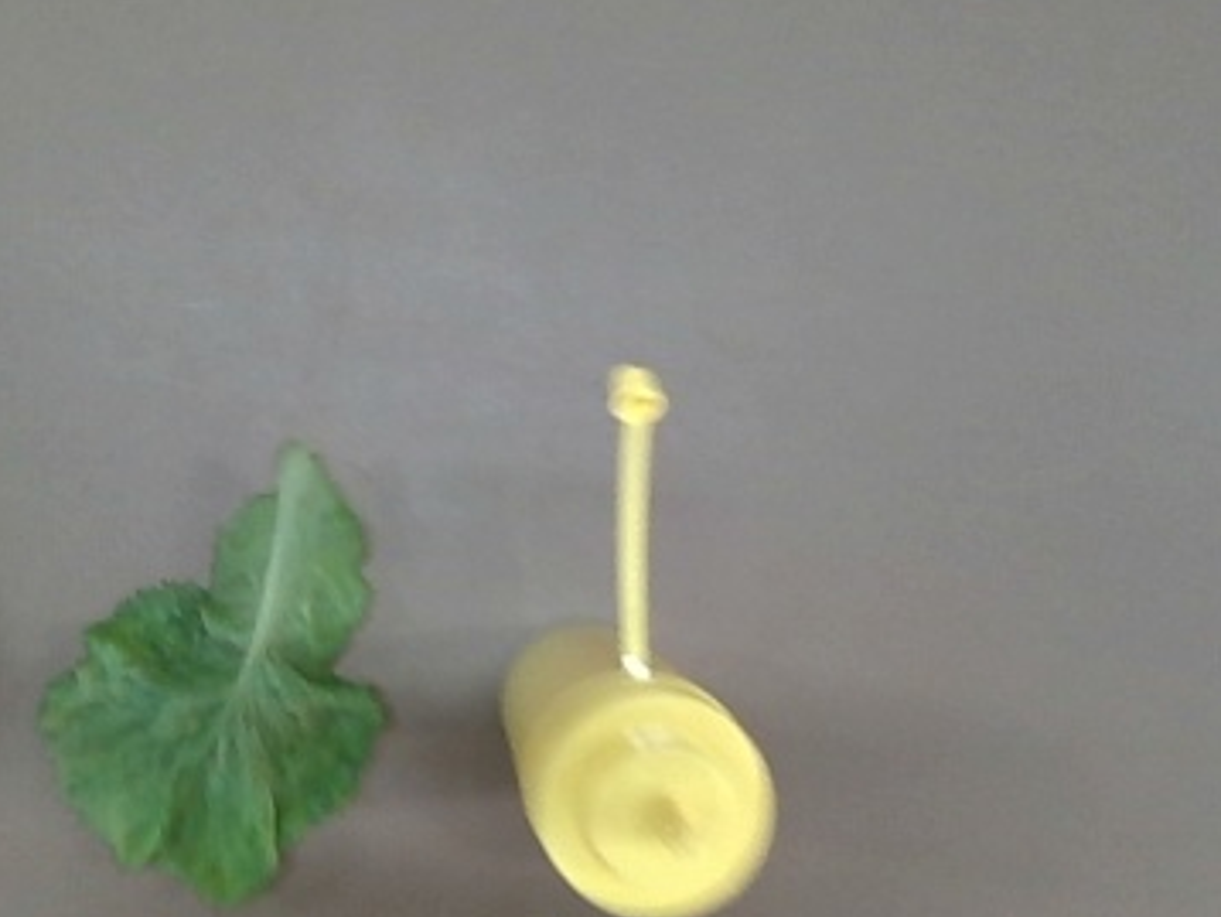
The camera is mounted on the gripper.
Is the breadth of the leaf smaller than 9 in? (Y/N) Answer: Y
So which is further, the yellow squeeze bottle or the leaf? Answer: The leaf
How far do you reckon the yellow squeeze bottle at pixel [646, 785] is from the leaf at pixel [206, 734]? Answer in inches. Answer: 8.2 in
